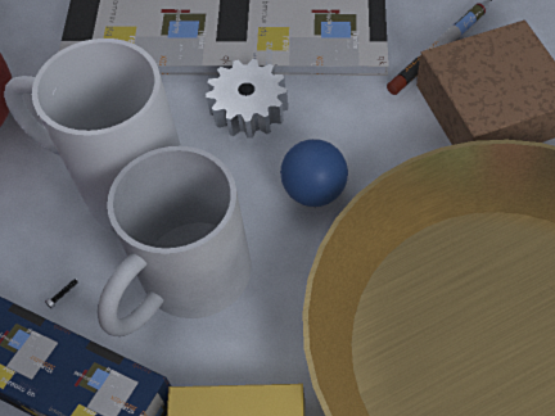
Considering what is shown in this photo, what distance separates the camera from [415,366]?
43.1 cm

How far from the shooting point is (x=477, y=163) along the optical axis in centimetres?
46.7

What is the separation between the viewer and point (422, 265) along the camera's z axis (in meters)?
0.465

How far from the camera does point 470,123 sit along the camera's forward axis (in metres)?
0.482

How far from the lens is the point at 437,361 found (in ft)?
1.415
